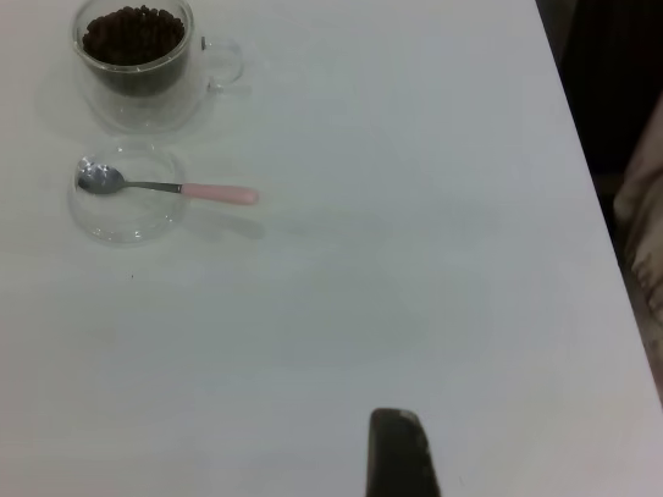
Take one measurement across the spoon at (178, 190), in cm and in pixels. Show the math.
True size ~ 13.5 cm
Opposite edges: (78, 176), (255, 202)
Apparent size = sqrt((255 - 78)**2 + (202 - 176)**2) = 179 px
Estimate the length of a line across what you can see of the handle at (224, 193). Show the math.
True size ~ 5.7 cm
Opposite edges: (181, 189), (257, 197)
Apparent size = sqrt((257 - 181)**2 + (197 - 189)**2) = 76 px
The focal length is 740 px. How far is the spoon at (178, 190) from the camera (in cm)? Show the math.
Depth = focal length * true size / apparent size = 740 * 13.5 / 179 = 55.8 cm
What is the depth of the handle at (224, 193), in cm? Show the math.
Depth = focal length * true size / apparent size = 740 * 5.7 / 76 = 55.5 cm
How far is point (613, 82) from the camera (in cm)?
83.2
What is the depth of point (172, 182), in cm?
55.6
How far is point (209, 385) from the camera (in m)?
0.481
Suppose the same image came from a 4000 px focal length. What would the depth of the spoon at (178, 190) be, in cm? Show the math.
Depth = focal length * true size / apparent size = 4000 * 13.5 / 179 = 301.7 cm
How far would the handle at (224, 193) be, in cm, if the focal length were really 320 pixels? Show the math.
Depth = focal length * true size / apparent size = 320 * 5.7 / 76 = 24.0 cm
